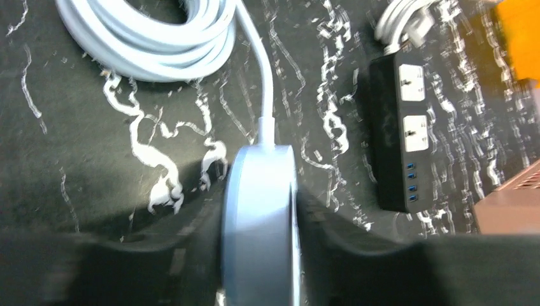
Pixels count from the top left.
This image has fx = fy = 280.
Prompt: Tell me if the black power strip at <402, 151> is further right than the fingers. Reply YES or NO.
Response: YES

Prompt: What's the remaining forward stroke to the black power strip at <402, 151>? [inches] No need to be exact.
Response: Approx. 3 inches.

